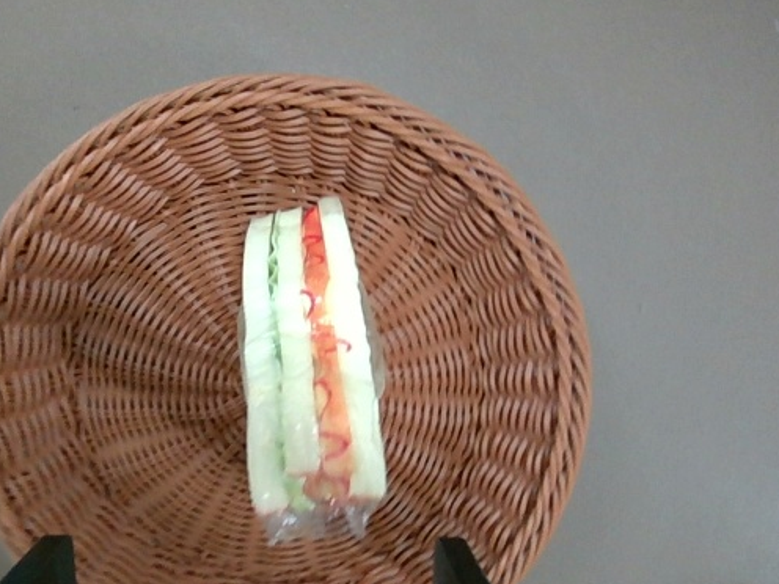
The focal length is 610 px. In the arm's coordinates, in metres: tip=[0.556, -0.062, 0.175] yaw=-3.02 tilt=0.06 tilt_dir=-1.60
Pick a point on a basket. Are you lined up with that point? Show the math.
Basket: at (96, 358)
Where the gripper would land: (266, 494)
Gap right in the image ≈ -0.095 m
Gap up in the image ≈ 0.034 m
Image right, in the arm's axes = (cos(yaw), sin(yaw)) = (cos(-3.02), sin(-3.02)) = (-0.993, -0.121)
Image up, in the arm's axes = (-sin(yaw), cos(yaw)) = (0.121, -0.993)
Move = gap right × image right + gap up × image up = -0.095 × (-0.993, -0.121) + 0.034 × (0.121, -0.993) = (0.098, -0.022) m
Goal = tip + move = (0.556, -0.062) + (0.098, -0.022) = (0.654, -0.084) m
Length of the move = √(0.098² + (-0.022)²) = 0.100 m
Lined up (within 0.02 m)? 0.100 ≥ 0.02, so no
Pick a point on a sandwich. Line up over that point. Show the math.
Sandwich: at (310, 368)
Where the gripper would land: (266, 494)
Gap right in the image ≈ 0.015 m
Gap up in the image ≈ 0.040 m
Image right, in the arm's axes = (cos(yaw), sin(yaw)) = (cos(-3.02), sin(-3.02)) = (-0.993, -0.121)
Image up, in the arm's axes = (-sin(yaw), cos(yaw)) = (0.121, -0.993)
Move = gap right × image right + gap up × image up = 0.015 × (-0.993, -0.121) + 0.040 × (0.121, -0.993) = (-0.010, -0.042) m
Goal = tip + move = (0.556, -0.062) + (-0.010, -0.042) = (0.546, -0.104) m
Length of the move = √((-0.010)² + (-0.042)²) = 0.043 m
Lined up already (within 0.02 m)? 0.043 ≥ 0.02, so no
